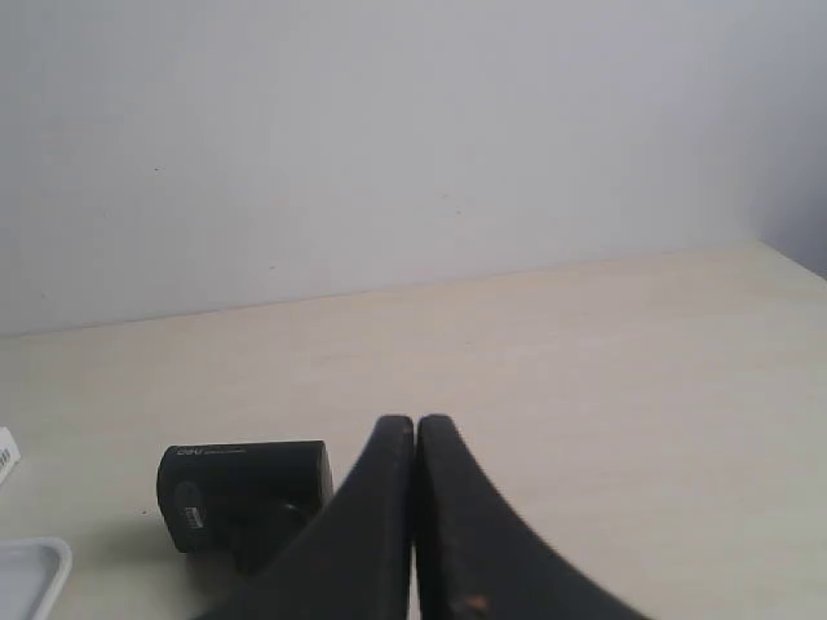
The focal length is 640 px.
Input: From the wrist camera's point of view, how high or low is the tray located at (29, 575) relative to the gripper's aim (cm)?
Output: down 22.1 cm
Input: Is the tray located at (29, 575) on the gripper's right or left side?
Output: left
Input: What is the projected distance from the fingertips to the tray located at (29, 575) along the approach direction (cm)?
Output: 19.8 cm
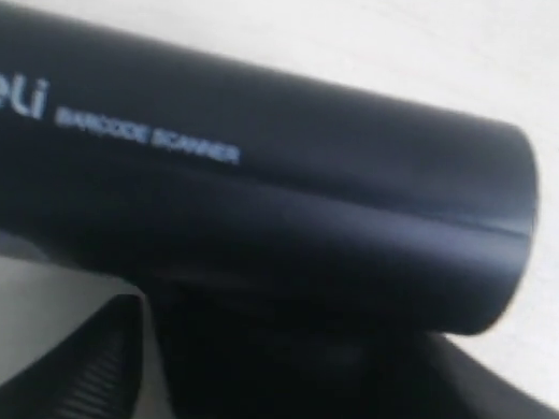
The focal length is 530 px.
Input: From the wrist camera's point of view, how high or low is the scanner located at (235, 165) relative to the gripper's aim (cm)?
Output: up 4.9 cm
